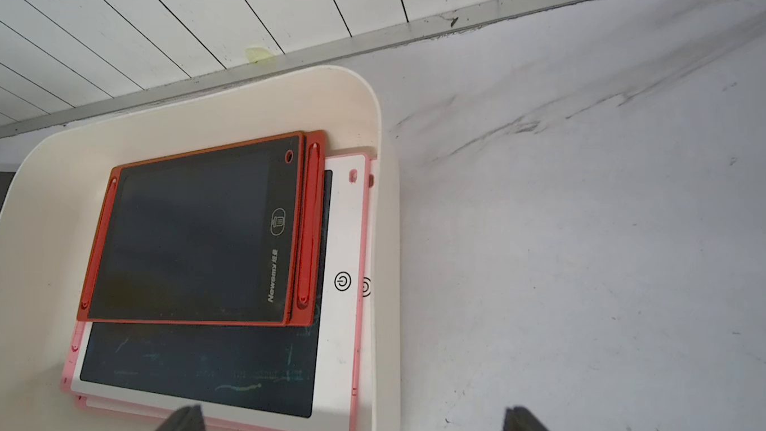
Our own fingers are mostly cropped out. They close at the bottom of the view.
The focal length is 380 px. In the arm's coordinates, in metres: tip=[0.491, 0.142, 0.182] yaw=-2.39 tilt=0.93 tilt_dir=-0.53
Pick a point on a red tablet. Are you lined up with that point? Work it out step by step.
Red tablet: at (206, 246)
Where the gripper would land, going straight down: (445, 405)
Offset right in the picture ≈ -0.184 m
Offset up in the picture ≈ 0.109 m
Picture right, in the arm's axes = (cos(yaw), sin(yaw)) = (cos(-2.39), sin(-2.39)) = (-0.731, -0.683)
Picture up, in the arm's axes = (-sin(yaw), cos(yaw)) = (0.683, -0.731)
Move = offset right × picture right + offset up × picture up = -0.184 × (-0.731, -0.683) + 0.109 × (0.683, -0.731) = (0.209, 0.046) m
Goal = tip + move = (0.491, 0.142) + (0.209, 0.046) = (0.700, 0.188) m
Length of the move = √(0.209² + 0.046²) = 0.214 m
Lined up (within 0.02 m)? 0.214 ≥ 0.02, so no
